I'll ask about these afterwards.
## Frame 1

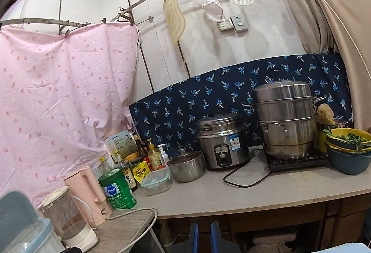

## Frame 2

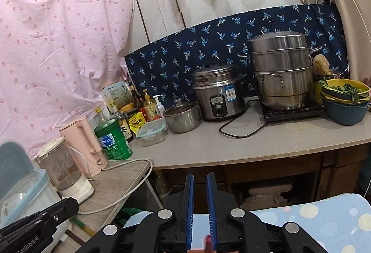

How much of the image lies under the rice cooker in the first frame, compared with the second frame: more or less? Less
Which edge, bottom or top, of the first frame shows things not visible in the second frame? Top
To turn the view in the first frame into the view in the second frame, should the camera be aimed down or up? Down
